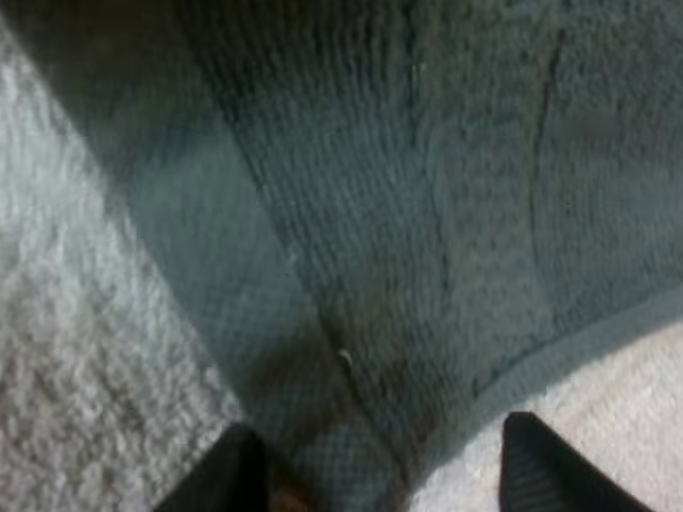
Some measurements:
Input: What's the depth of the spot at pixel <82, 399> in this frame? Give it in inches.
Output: 4.0 in
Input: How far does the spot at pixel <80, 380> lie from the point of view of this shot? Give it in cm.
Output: 10.0 cm
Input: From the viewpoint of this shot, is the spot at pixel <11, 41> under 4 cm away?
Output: nope
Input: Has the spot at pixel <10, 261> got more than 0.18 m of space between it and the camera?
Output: nope
